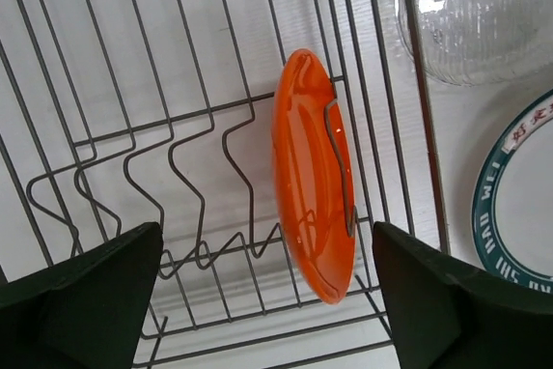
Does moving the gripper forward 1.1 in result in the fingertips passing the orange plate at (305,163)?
No
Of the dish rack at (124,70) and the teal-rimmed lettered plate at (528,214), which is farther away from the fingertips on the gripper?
The teal-rimmed lettered plate
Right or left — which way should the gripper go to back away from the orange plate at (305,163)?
Left
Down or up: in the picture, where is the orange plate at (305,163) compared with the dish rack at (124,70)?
Down
